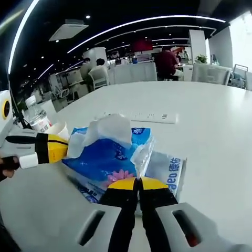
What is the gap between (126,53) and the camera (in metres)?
2.922

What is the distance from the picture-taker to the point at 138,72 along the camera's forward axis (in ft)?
3.462

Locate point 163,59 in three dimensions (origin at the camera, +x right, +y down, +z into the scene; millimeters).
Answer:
(845, -1565, 2154)

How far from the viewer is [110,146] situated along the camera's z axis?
126 mm

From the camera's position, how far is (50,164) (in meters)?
0.242

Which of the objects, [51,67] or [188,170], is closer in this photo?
[188,170]

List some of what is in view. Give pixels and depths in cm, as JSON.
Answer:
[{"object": "tissue pack", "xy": [107, 156], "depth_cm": 12.6}]

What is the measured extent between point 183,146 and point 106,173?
0.168m

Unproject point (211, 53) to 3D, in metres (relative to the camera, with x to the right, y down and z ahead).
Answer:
(3.551, -3.183, 2.896)

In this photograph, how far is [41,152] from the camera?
0.431ft

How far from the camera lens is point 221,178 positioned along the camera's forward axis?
0.119m

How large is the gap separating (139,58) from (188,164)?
3.282 metres

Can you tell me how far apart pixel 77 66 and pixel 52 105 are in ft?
12.763

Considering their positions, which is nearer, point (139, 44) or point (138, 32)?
point (139, 44)

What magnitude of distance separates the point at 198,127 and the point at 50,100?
88.12 inches

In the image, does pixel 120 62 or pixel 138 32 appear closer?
pixel 120 62

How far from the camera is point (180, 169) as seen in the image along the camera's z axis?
0.465 feet

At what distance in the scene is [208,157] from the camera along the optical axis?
16.5 cm
